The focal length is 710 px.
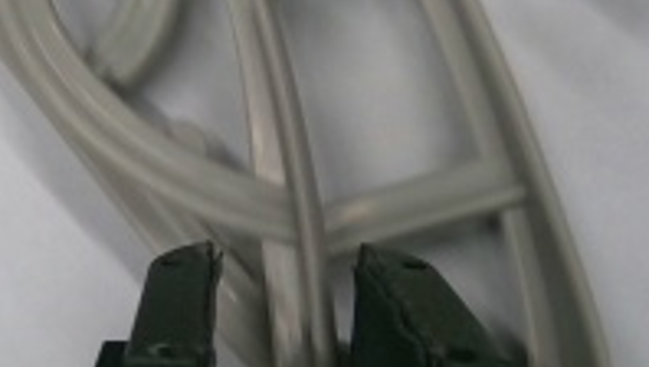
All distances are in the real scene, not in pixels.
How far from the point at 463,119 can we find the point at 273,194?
0.184 feet

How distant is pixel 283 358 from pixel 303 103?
0.203 ft

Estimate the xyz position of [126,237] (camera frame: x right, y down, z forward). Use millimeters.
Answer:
(-36, 10, 126)

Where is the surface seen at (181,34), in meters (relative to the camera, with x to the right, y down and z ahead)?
(-0.028, -0.029, 0.140)

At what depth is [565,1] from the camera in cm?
15.4

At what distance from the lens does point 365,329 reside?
89 mm

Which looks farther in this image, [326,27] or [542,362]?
[326,27]

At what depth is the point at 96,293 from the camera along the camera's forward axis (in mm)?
122

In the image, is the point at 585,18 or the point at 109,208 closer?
the point at 109,208

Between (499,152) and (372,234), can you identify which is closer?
(372,234)

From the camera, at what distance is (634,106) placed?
146mm

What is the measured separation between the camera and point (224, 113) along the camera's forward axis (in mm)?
132

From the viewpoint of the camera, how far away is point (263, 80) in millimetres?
101

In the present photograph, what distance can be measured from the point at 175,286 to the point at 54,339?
0.05 metres

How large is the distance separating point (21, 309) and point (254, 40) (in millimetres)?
63

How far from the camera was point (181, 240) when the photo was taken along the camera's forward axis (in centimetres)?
9.8

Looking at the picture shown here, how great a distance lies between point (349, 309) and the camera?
0.10 metres

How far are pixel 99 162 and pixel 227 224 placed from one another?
2.2 centimetres

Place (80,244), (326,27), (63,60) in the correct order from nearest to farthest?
(63,60) < (80,244) < (326,27)

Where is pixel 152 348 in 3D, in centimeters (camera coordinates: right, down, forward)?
(-1.7, 1.7, 7.0)

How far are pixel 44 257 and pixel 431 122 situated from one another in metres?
0.08

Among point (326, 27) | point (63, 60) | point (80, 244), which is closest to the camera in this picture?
point (63, 60)

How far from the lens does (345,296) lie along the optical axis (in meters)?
0.10
